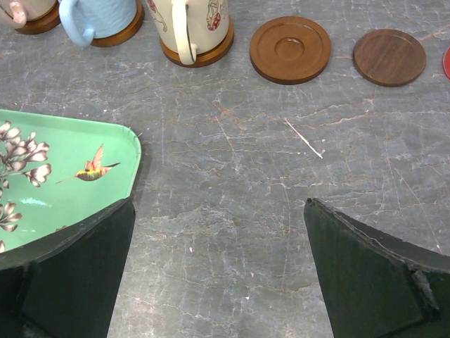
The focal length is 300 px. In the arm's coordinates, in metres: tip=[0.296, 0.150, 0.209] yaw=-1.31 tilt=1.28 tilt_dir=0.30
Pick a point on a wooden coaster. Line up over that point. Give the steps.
Wooden coaster: pixel (389, 54)
Where the gripper would land: (240, 253)
Gap right in the picture: about 0.202 m
Gap up in the picture: about 0.248 m
Picture right, in the arm's axes = (cos(yaw), sin(yaw)) = (cos(-1.31), sin(-1.31)) = (0.258, -0.966)
Picture up, in the arm's axes = (-sin(yaw), cos(yaw)) = (0.966, 0.258)
Move = gap right * picture right + gap up * picture up = 0.202 * (0.258, -0.966) + 0.248 * (0.966, 0.258) = (0.292, -0.131) m
Target = tip + move = (0.296, 0.150) + (0.292, -0.131) = (0.588, 0.019) m
Distance to move = sqrt(0.292^2 + (-0.131)^2) = 0.320 m
Lined up before the move (within 0.02 m)? 0.320 >= 0.02, so no
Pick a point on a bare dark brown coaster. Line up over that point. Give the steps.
Bare dark brown coaster: pixel (290, 44)
Where the gripper would land: (240, 253)
Gap right in the picture: about 0.075 m
Gap up in the picture: about 0.278 m
Picture right, in the arm's axes = (cos(yaw), sin(yaw)) = (cos(-1.31), sin(-1.31)) = (0.258, -0.966)
Picture up, in the arm's axes = (-sin(yaw), cos(yaw)) = (0.966, 0.258)
Move = gap right * picture right + gap up * picture up = 0.075 * (0.258, -0.966) + 0.278 * (0.966, 0.258) = (0.288, -0.001) m
Target = tip + move = (0.296, 0.150) + (0.288, -0.001) = (0.584, 0.149) m
Distance to move = sqrt(0.288^2 + (-0.001)^2) = 0.288 m
Lined up before the move (within 0.02 m)? 0.288 >= 0.02, so no
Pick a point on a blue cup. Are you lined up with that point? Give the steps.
Blue cup: pixel (95, 19)
Where the gripper would land: (240, 253)
Gap right in the picture: about -0.192 m
Gap up in the picture: about 0.310 m
Picture right, in the arm's axes = (cos(yaw), sin(yaw)) = (cos(-1.31), sin(-1.31)) = (0.258, -0.966)
Picture up, in the arm's axes = (-sin(yaw), cos(yaw)) = (0.966, 0.258)
Move = gap right * picture right + gap up * picture up = -0.192 * (0.258, -0.966) + 0.310 * (0.966, 0.258) = (0.250, 0.265) m
Target = tip + move = (0.296, 0.150) + (0.250, 0.265) = (0.546, 0.415) m
Distance to move = sqrt(0.250^2 + 0.265^2) = 0.364 m
Lined up (within 0.02 m)? 0.364 >= 0.02, so no
